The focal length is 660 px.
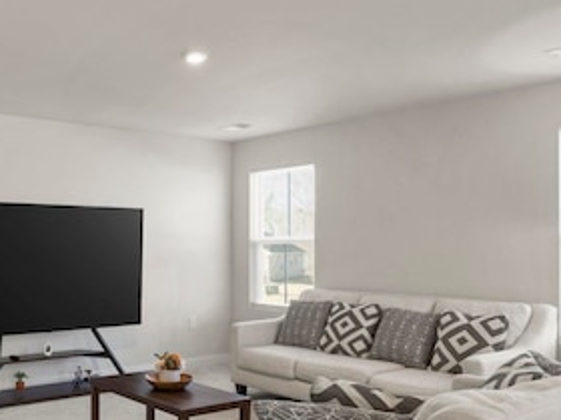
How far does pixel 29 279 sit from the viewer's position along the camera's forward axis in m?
5.13

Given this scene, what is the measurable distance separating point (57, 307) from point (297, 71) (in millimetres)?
2755

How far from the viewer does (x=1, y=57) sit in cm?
386

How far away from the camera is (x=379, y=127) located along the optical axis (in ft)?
19.8

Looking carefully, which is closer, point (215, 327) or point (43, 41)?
point (43, 41)

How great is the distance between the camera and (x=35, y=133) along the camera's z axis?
5.61 metres

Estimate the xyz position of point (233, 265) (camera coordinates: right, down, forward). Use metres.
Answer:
(-0.54, 0.61, 7.26)

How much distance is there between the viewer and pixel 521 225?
16.9 ft

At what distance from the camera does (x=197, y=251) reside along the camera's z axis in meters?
6.92

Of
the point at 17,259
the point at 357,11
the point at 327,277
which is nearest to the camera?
the point at 357,11

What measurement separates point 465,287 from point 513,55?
1856mm

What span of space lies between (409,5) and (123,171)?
11.8ft

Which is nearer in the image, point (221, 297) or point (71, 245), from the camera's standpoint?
point (71, 245)

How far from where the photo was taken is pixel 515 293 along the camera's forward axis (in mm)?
5147

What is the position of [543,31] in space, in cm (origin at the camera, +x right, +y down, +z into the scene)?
(136, -95, 392)

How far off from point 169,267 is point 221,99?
7.06 ft

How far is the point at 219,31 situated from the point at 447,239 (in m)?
2.78

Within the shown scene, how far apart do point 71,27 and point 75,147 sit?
2.61 m

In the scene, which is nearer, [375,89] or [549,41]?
[549,41]

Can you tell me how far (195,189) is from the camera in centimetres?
691

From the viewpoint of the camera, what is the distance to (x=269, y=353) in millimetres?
5314

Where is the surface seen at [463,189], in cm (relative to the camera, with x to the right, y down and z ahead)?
(136, -15, 547)

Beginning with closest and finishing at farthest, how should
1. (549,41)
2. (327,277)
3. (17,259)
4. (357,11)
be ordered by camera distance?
(357,11) < (549,41) < (17,259) < (327,277)
